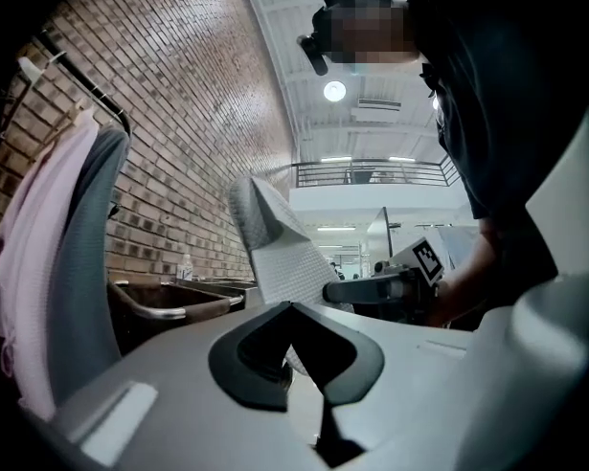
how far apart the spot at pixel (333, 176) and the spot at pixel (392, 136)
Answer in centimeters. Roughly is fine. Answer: My estimate is 325 centimeters.
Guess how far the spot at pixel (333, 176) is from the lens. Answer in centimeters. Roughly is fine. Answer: About 361 centimeters from the camera.
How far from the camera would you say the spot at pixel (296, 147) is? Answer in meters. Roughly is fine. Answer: 4.13 meters from the camera.
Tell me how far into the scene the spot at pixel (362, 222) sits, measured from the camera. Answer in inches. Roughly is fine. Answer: That's 158 inches.
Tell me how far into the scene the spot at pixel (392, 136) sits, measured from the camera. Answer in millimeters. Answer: It's about 4056 millimeters away.
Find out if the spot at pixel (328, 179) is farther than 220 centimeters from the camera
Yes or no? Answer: Yes
